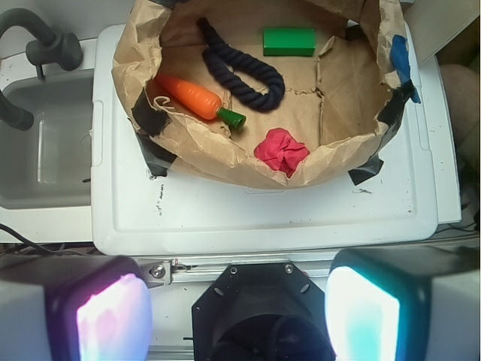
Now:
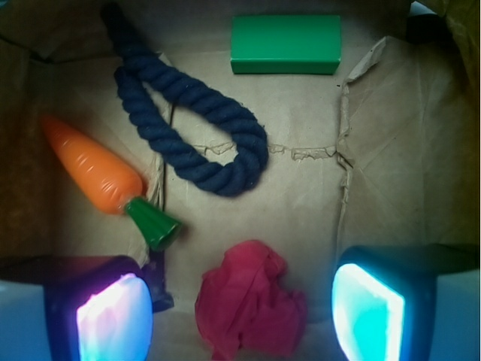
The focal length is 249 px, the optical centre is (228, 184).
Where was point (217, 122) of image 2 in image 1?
[260, 73]
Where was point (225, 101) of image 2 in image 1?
[263, 64]
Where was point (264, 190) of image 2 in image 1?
[282, 109]
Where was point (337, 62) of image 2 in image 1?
[314, 48]
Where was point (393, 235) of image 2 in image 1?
[347, 128]
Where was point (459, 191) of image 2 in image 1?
[376, 103]
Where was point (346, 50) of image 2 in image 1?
[317, 44]
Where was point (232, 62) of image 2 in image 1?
[264, 48]
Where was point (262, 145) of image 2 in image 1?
[282, 83]
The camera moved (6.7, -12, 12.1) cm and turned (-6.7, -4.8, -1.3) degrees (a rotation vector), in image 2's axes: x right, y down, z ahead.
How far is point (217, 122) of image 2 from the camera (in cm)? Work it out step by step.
Match in image 1: (260, 73)
Lens distortion: small
Without the rotation = (260, 73) rotated by (6.7, 4.8, 1.3) degrees = (287, 35)
Parallax in y = 35 − 122 = -87 px
Pixels from centre = 35 − 184 = -149 px
Depth = (focal length × move down − pixels from centre × move ahead) ÷ parallax = (249 × (-12) − (-149) × 12.1) ÷ (-87) = (-2988 − (-1802.9)) ÷ (-87) = -1185.1 ÷ (-87) = 13.6 cm
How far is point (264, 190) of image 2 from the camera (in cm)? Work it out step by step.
Match in image 1: (282, 109)
Lens distortion: small
Without the rotation = (282, 109) rotated by (6.7, 4.8, 1.3) degrees = (309, 75)
Parallax in y = 75 − 190 = -115 px
Pixels from centre = 75 − 184 = -109 px
Depth = (focal length × move down − pixels from centre × move ahead) ÷ parallax = (249 × (-12) − (-109) × 12.1) ÷ (-115) = (-2988 − (-1318.9)) ÷ (-115) = -1669.1 ÷ (-115) = 14.5 cm
